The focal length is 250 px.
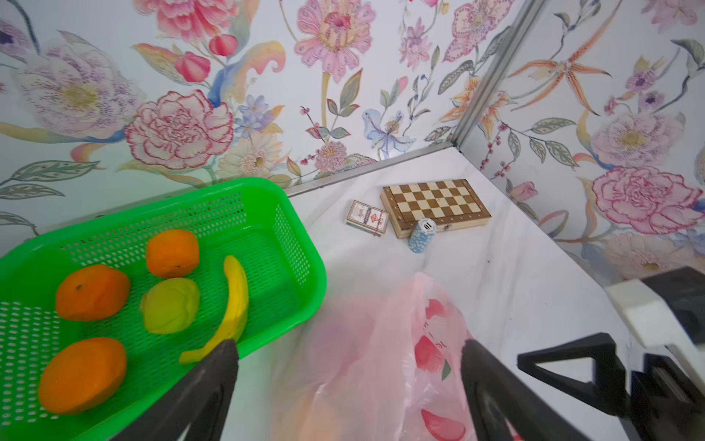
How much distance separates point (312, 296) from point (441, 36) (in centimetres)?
56.3

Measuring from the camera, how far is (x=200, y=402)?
0.073 metres

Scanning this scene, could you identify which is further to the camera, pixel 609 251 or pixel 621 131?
pixel 609 251

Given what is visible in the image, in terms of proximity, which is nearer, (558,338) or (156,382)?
(156,382)

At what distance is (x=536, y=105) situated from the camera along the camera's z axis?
62.8cm

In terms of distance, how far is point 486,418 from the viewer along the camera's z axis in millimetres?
80

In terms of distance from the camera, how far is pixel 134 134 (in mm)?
375

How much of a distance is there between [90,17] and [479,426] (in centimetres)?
47.2

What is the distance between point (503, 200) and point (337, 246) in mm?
487

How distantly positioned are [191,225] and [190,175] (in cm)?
9.6

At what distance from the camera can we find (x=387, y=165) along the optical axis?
0.702 m

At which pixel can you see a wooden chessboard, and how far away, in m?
(434, 202), 0.585 m

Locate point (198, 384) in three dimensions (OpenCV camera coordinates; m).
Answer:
(-0.044, 0.046, 0.072)

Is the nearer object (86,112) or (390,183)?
(86,112)

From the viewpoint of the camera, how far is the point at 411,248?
532 millimetres

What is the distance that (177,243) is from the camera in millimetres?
386

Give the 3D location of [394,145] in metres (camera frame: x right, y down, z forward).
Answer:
(0.135, -0.189, 0.728)

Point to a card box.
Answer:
[367, 218]

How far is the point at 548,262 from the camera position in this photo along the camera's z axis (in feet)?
1.878
